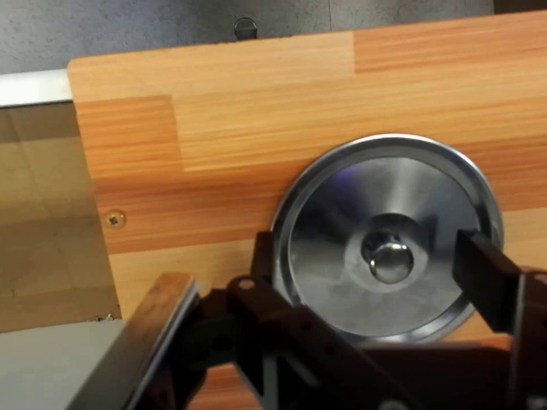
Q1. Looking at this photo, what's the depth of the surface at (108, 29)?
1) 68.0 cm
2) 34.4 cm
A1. 1)

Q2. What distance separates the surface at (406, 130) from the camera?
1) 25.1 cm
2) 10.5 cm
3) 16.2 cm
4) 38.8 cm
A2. 3)

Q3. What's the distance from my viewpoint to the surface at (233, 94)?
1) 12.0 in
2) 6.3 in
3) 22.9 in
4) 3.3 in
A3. 2)

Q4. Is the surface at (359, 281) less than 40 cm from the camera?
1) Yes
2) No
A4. 1)

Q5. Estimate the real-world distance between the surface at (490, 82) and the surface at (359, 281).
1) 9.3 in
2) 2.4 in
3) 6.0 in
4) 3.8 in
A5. 4)

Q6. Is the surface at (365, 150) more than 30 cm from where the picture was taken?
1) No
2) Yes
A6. 1)

